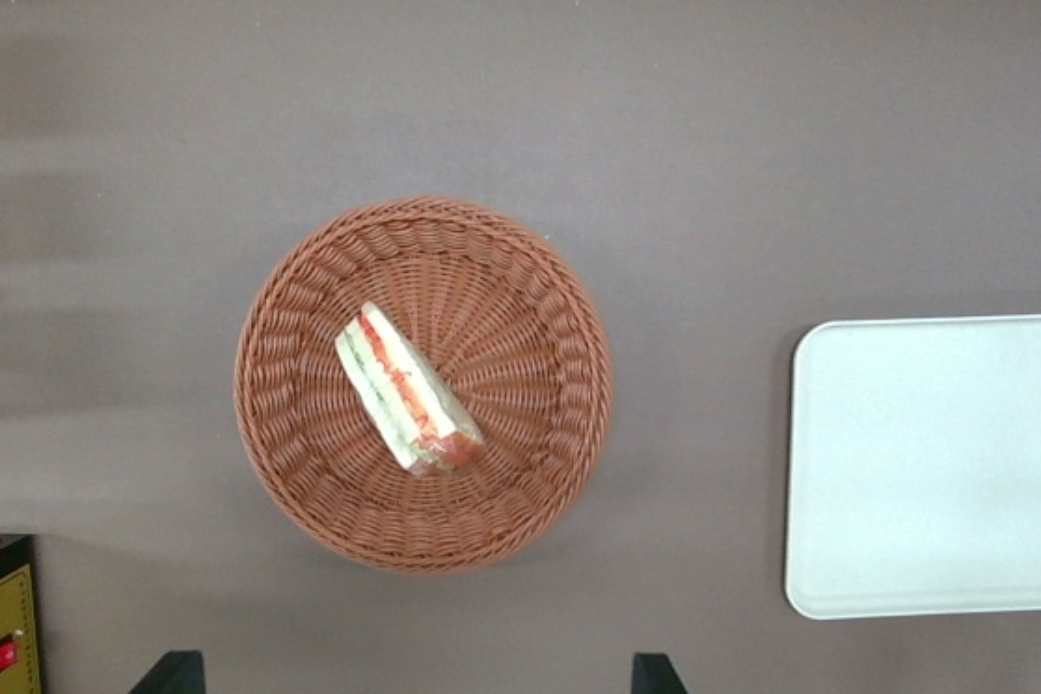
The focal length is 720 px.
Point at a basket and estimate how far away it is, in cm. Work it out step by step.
Position in the image: (297, 460)
Edge pixels: (290, 252), (556, 518)
Apparent span = sqrt((556 - 290)^2 + (518 - 252)^2) = 376 px
Physical span ≈ 29.1 cm
Distance = focal length * physical span / apparent span = 720 * 29.1 / 376 = 55.7 cm
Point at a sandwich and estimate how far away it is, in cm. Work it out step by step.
Position in the image: (406, 391)
Edge pixels: (346, 327), (455, 466)
Apparent span = sqrt((455 - 346)^2 + (466 - 327)^2) = 177 px
Physical span ≈ 13.1 cm
Distance = focal length * physical span / apparent span = 720 * 13.1 / 177 = 53.3 cm
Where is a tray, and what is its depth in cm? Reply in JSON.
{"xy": [930, 469], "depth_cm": 63.5}
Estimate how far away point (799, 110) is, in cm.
58.6
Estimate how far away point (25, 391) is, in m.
0.61
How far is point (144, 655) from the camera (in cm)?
65.2
